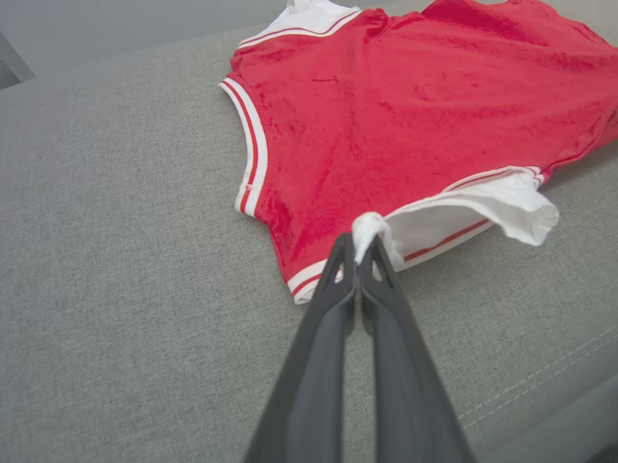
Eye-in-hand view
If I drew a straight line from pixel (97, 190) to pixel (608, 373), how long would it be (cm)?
Best guess: 38.9cm.
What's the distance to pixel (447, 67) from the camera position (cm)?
Pixel (447, 67) sits about 29.7cm away.
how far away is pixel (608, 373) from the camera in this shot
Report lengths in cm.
Around 18.3cm.
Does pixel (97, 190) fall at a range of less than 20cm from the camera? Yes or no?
no
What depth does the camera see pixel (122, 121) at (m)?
0.301m or so.
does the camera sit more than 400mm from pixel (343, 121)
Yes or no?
no
